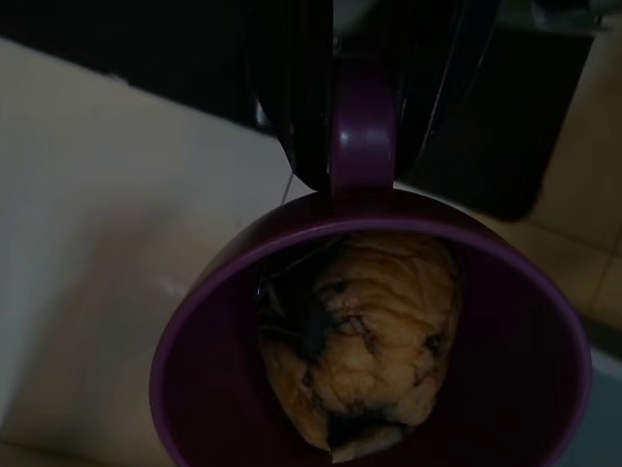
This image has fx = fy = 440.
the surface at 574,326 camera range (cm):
10.3
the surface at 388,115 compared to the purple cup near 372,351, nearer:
surface at 388,115
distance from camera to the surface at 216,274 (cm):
8.9
